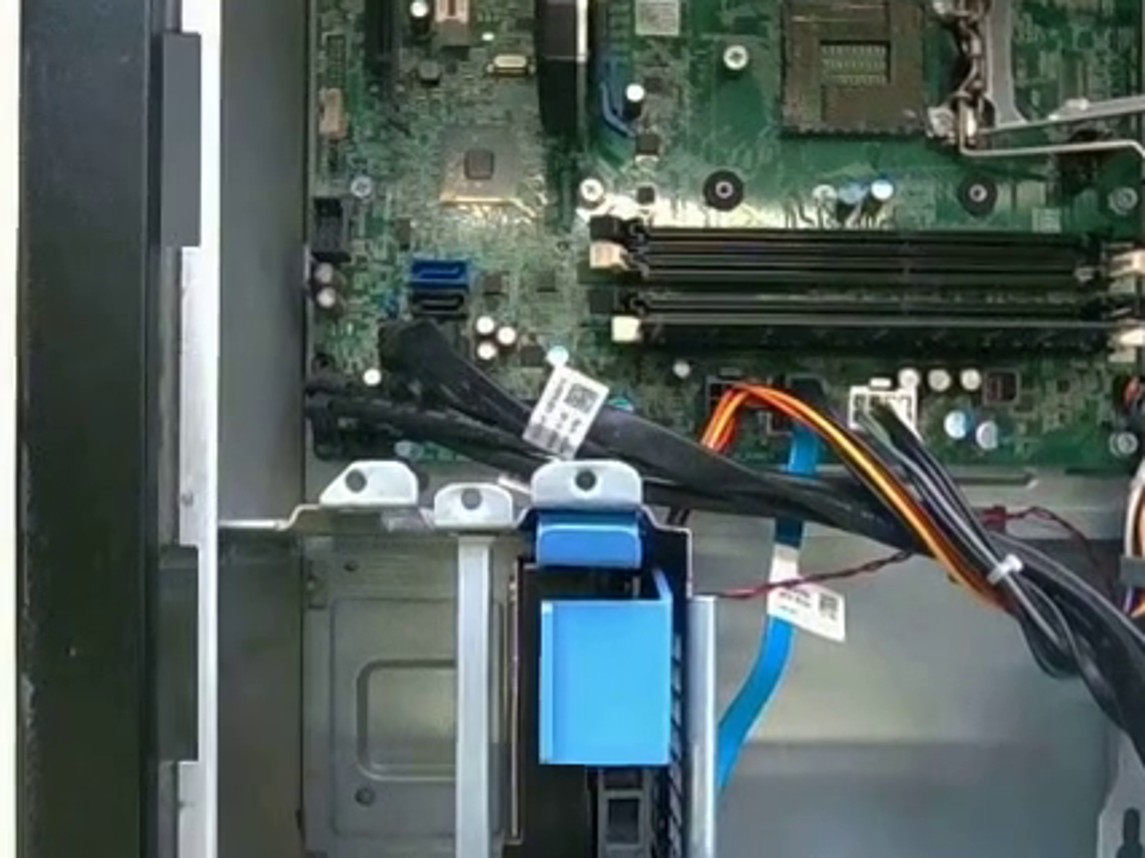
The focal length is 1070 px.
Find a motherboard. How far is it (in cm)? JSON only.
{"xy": [628, 146], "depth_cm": 30.9}
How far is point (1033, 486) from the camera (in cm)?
31.8
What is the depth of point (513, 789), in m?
0.173
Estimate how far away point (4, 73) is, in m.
0.325
